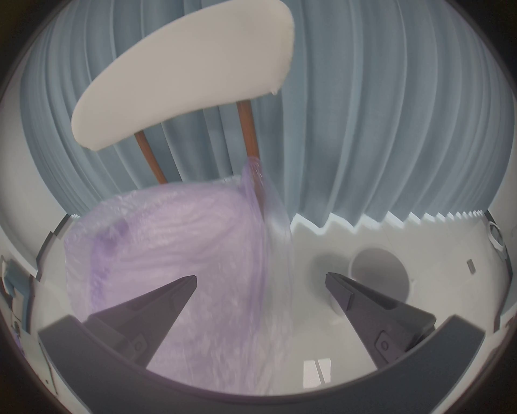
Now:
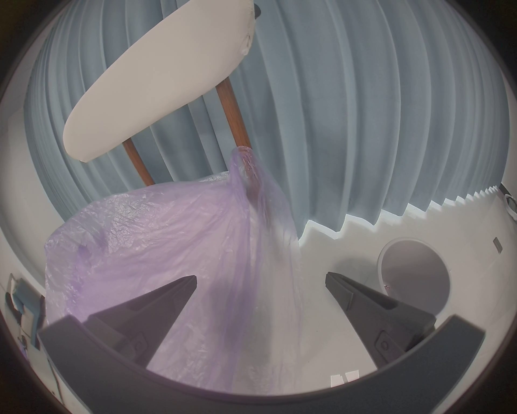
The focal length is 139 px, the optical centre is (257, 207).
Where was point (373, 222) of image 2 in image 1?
[354, 224]
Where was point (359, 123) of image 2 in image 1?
[356, 137]
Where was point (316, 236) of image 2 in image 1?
[301, 230]
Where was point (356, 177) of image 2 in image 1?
[344, 183]
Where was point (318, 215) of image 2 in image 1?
[306, 212]
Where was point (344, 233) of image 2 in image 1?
[326, 230]
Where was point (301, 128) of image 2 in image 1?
[302, 135]
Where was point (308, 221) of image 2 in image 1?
[296, 214]
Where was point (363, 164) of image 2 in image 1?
[352, 173]
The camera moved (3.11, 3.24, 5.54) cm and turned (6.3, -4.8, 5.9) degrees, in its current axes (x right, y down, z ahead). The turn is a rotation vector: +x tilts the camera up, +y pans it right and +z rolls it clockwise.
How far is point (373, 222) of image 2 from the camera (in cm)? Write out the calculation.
In image 1: (354, 224)
Lens distortion: too large to triangulate
Depth ≈ 53.5 cm
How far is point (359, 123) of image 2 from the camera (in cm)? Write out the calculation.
In image 1: (356, 137)
Lens distortion: too large to triangulate
Depth ≈ 37.7 cm
